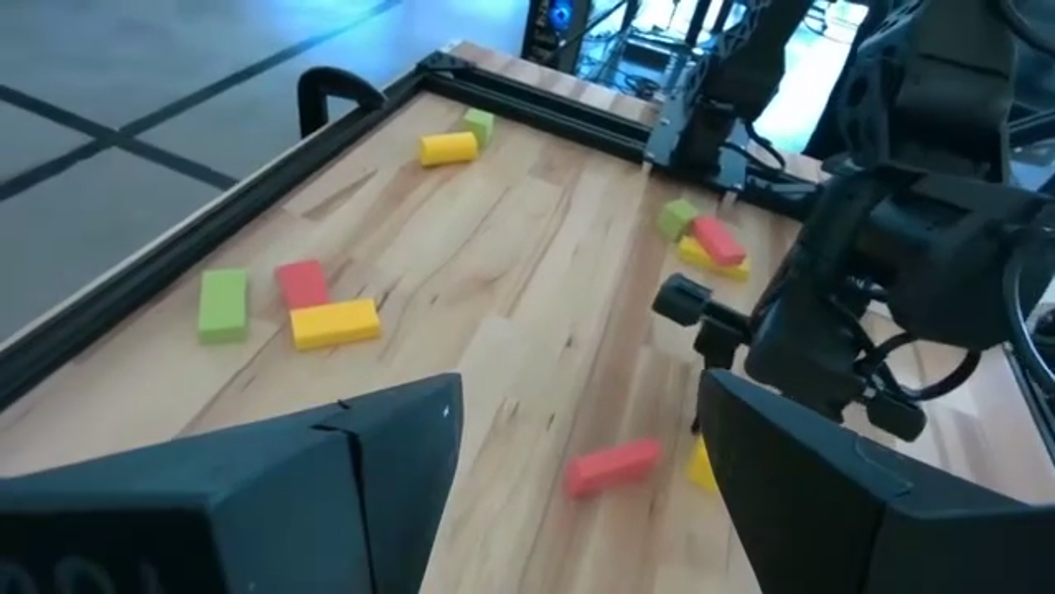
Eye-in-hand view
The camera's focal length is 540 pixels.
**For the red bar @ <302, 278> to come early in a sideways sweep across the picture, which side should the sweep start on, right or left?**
left

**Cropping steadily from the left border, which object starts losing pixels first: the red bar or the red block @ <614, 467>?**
the red bar

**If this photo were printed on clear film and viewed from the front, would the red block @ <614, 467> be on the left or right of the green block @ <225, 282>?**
right

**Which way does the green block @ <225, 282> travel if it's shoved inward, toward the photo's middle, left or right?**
right

